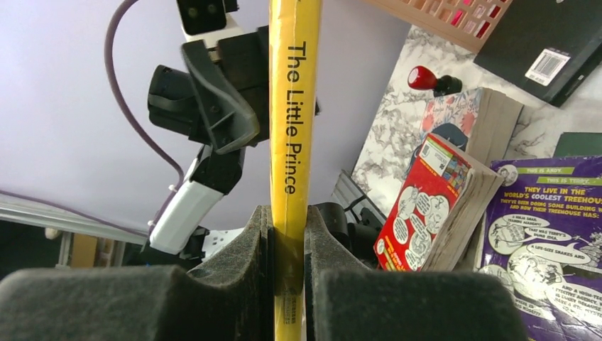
Question: In the actual world, the spot at pixel [378, 222] is how far from the spot at pixel [542, 155]?
Answer: Roughly 30.8 cm

Question: Q: distance between the spot at pixel [581, 50] and the spot at pixel [219, 126]?
Answer: Roughly 35.7 cm

Question: Determine the additional camera distance of the spot at pixel [72, 72] over the spot at pixel [542, 155].
Answer: Roughly 29.0 cm

